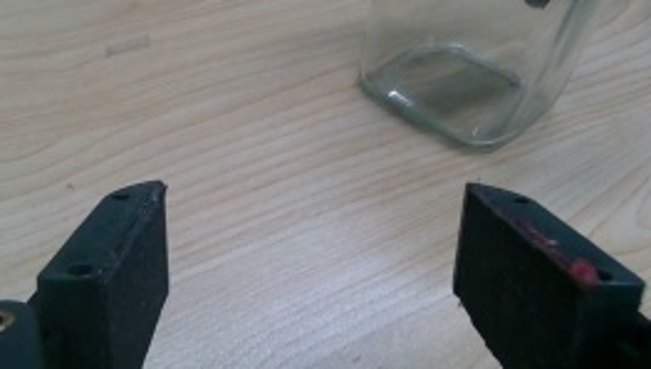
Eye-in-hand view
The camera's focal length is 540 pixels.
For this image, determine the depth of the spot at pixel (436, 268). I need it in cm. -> The spot at pixel (436, 268) sits about 17.5 cm away.
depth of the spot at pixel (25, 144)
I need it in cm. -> Roughly 18.9 cm.
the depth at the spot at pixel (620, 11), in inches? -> It's 13.1 in away.
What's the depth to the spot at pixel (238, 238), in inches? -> 6.8 in from the camera.
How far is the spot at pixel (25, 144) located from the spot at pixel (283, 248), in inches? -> Around 4.1 in.
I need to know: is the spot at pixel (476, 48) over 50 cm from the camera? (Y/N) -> N.
